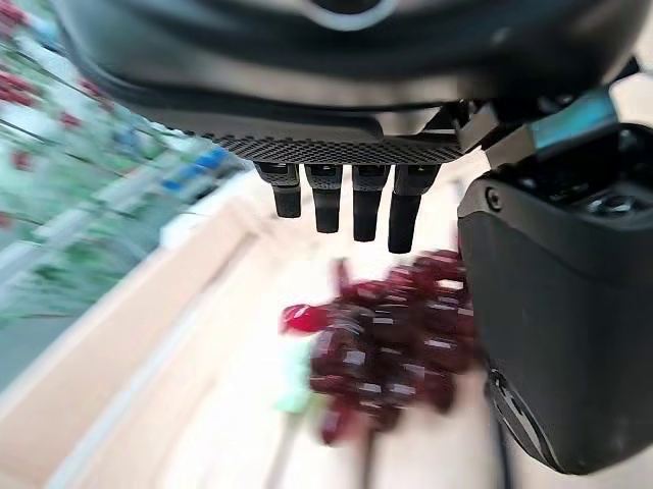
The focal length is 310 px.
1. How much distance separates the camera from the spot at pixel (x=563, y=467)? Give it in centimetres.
roughly 9.5 centimetres
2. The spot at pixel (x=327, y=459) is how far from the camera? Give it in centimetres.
roughly 17.4 centimetres
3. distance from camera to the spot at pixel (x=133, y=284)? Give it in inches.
roughly 10.9 inches
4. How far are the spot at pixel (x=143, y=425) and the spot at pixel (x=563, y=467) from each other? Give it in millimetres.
roughly 264 millimetres
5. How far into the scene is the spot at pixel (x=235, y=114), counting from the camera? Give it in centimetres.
roughly 6.2 centimetres
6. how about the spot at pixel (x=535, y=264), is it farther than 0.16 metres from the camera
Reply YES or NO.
NO
